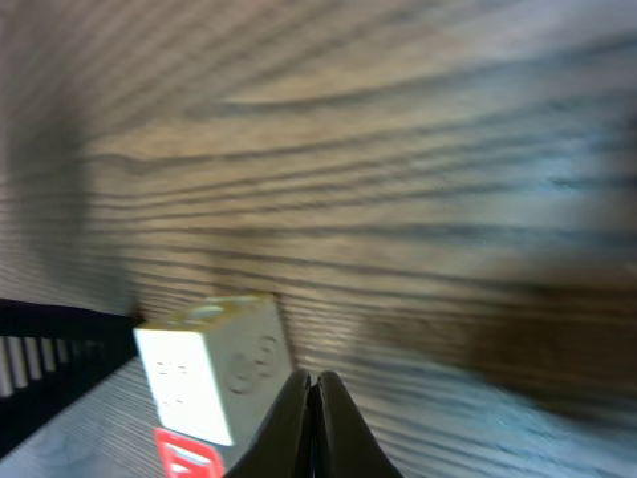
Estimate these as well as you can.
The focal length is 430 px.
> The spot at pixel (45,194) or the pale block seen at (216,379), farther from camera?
spot at pixel (45,194)
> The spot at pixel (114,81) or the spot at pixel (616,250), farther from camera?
spot at pixel (114,81)
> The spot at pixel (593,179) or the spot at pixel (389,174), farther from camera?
spot at pixel (389,174)
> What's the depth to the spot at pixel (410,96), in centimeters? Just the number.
8.9
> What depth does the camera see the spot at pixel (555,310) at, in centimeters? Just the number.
8.2
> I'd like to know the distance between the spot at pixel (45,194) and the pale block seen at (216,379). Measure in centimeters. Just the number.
15.3
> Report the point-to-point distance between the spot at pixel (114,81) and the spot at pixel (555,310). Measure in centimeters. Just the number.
15.1
